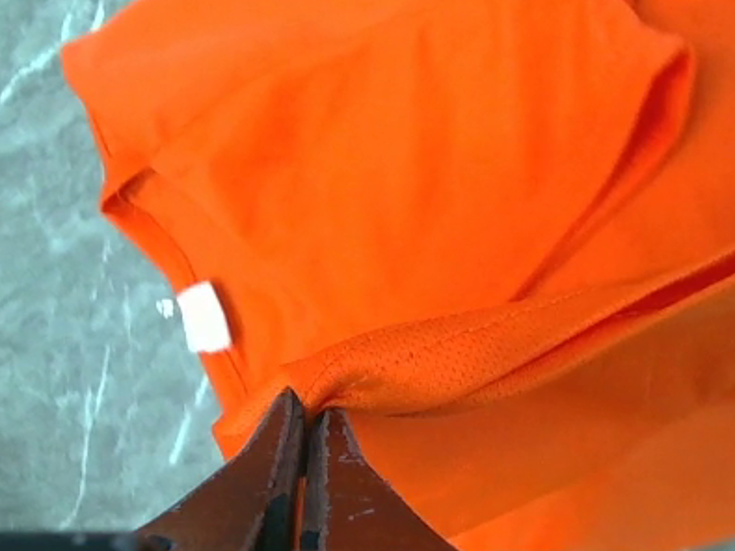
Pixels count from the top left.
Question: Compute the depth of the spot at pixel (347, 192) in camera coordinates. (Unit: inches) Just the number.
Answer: 10.5

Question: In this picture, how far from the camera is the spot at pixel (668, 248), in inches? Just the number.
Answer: 9.5

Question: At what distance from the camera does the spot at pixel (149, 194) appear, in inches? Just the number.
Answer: 11.7

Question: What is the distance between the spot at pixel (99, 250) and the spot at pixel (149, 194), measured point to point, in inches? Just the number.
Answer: 1.5

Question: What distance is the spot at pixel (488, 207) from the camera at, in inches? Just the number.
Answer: 10.0

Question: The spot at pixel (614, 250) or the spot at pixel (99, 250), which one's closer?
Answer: spot at pixel (614, 250)

